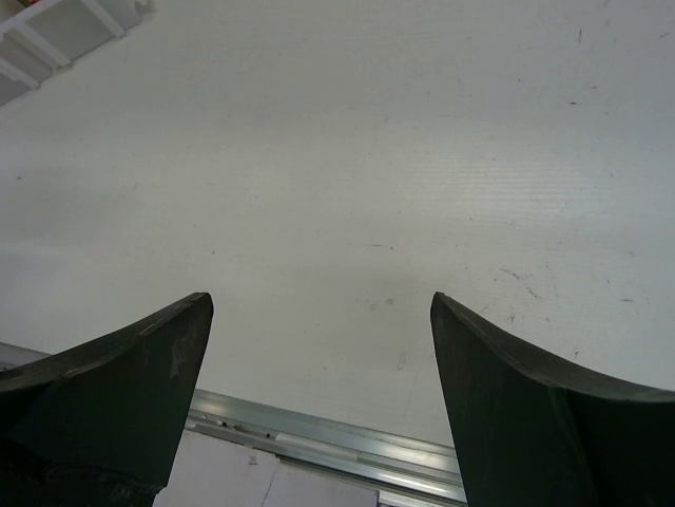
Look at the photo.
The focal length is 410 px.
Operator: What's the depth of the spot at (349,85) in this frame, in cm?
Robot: About 42.9cm.
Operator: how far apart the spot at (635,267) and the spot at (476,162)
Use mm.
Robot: About 151mm.
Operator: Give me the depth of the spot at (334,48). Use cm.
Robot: About 44.7cm.
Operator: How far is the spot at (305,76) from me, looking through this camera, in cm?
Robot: About 44.8cm.
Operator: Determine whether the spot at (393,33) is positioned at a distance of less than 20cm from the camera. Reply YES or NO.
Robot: NO.
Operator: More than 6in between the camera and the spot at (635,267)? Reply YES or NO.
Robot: YES.
